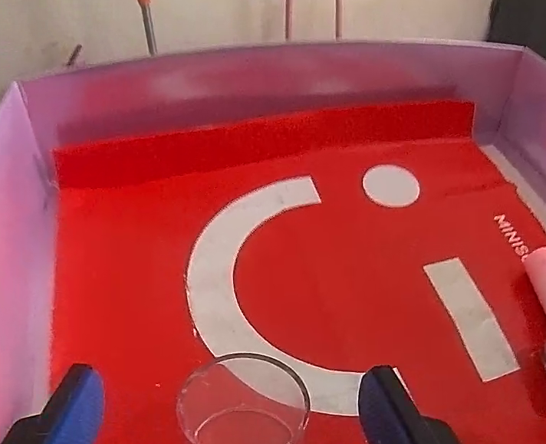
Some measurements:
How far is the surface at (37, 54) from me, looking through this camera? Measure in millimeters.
1184

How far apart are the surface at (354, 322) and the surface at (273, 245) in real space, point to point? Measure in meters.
0.055

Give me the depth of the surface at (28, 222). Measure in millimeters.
200

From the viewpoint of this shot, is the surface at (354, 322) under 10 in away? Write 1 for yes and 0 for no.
1

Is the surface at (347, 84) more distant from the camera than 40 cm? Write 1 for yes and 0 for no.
0

